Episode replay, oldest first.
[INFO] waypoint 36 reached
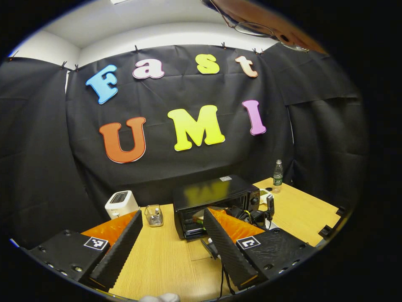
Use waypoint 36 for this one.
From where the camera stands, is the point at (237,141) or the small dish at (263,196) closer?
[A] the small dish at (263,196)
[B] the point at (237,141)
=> [A]
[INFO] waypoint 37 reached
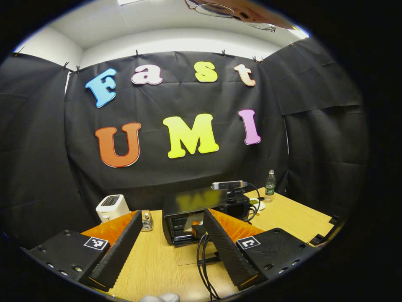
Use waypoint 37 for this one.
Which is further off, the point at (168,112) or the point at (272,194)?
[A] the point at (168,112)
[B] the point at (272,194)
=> [A]
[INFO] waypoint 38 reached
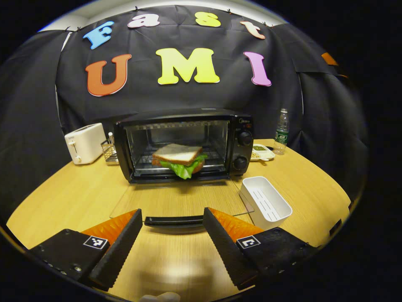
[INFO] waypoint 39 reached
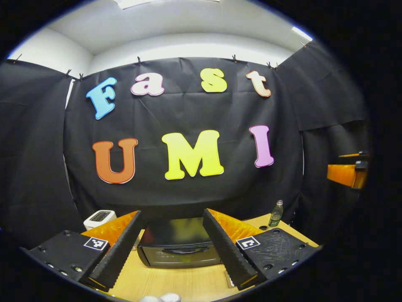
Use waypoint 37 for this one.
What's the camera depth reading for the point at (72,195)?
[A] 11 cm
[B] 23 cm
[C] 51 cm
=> [C]
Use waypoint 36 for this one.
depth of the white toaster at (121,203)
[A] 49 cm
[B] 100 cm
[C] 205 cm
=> [A]
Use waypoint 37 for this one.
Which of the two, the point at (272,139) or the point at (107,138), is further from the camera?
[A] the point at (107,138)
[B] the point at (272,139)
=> [B]
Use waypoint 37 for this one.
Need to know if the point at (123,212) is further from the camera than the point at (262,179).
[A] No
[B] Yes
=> [A]
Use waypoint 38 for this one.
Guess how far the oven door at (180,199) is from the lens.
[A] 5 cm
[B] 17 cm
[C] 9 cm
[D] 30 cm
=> [D]
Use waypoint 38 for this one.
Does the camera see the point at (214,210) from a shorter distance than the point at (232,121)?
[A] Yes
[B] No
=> [A]
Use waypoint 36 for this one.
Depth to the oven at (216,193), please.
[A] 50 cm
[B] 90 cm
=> [A]
